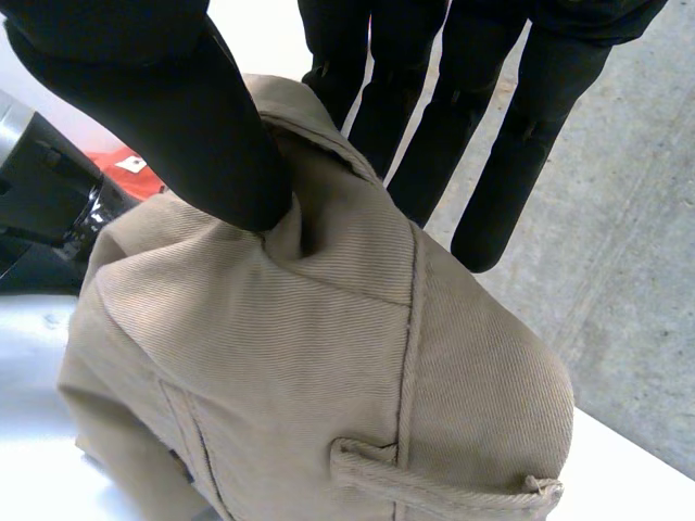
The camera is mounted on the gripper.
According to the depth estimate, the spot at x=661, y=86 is 0.55 m from the camera.
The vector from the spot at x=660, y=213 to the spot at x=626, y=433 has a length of 0.30 m.
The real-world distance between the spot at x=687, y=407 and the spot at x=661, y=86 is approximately 0.42 m.
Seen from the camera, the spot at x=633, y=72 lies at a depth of 0.57 m.
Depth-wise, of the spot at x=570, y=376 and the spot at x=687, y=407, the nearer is the spot at x=687, y=407.
